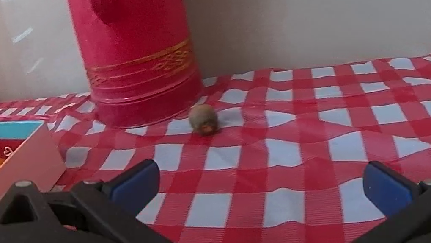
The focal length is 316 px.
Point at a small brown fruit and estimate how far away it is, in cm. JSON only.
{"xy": [205, 119], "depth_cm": 30.3}
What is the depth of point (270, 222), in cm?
19.8
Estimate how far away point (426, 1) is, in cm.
41.2
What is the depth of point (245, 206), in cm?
21.5
